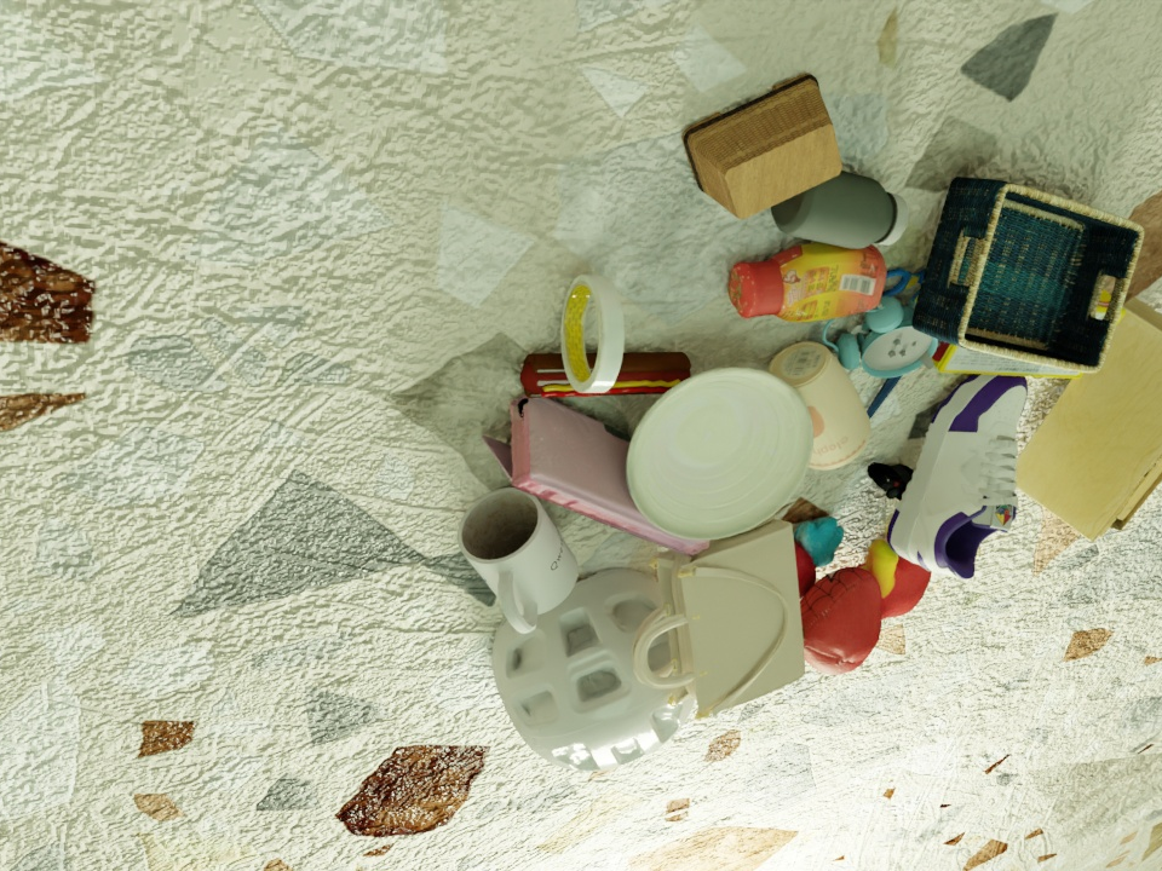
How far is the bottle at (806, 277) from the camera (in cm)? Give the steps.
Opposite edges: (728, 279), (885, 279)
Real size ≈ 13.7 cm
Apparent size = 885 - 728 = 157 px
Focal length ≈ 1110 px
Distance from the camera = focal length * real size / apparent size = 1110 * 13.7 / 157 = 96.9 cm
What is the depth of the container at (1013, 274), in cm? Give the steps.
Opposite edges: (930, 250), (1124, 304)
Real size ≈ 18.3 cm
Apparent size = sqrt((1124 - 930)^2 + (304 - 250)^2) = 201 px
Distance from the camera = focal length * real size / apparent size = 1110 * 18.3 / 201 = 101.1 cm
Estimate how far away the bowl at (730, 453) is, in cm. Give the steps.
Opposite edges: (626, 454), (810, 453)
Real size ≈ 16.8 cm
Apparent size = sqrt((810 - 626)^2 + (454 - 453)^2) = 184 px
Distance from the camera = focal length * real size / apparent size = 1110 * 16.8 / 184 = 101.3 cm
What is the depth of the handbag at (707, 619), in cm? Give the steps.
Opposite edges: (715, 541), (715, 713)
Real size ≈ 17.5 cm
Apparent size = 713 - 541 = 172 px
Distance from the camera = focal length * real size / apparent size = 1110 * 17.5 / 172 = 112.9 cm
